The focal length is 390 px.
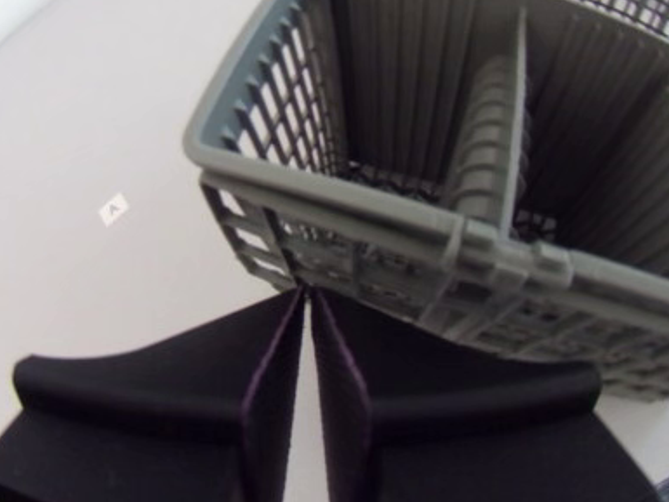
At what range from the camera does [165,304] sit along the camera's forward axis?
17.8 cm

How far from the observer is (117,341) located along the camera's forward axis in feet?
0.567

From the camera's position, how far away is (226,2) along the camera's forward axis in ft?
0.866

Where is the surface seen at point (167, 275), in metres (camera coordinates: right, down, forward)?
(-0.082, 0.014, 0.184)

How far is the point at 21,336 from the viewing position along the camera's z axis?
0.576ft

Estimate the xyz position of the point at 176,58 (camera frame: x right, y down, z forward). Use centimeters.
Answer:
(-11.4, -13.8, 24.3)

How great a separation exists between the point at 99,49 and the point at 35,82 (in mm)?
76

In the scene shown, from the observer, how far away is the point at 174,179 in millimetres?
204

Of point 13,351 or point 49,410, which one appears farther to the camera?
point 13,351

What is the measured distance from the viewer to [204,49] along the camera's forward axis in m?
0.243

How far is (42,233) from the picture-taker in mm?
199

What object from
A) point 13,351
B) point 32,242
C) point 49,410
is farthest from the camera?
point 32,242

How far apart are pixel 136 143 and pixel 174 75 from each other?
0.194 feet

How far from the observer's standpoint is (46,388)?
36mm

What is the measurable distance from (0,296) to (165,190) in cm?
13.8

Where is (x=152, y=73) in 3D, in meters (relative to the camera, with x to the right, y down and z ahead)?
(-0.130, -0.125, 0.239)

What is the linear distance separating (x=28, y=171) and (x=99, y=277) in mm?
123

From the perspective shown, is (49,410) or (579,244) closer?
(49,410)

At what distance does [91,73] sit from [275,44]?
0.245 metres

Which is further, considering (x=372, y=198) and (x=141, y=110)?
(x=141, y=110)

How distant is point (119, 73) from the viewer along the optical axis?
245 millimetres

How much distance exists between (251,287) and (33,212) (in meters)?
0.167

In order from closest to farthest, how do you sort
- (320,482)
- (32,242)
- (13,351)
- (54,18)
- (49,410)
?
(49,410) → (320,482) → (13,351) → (32,242) → (54,18)
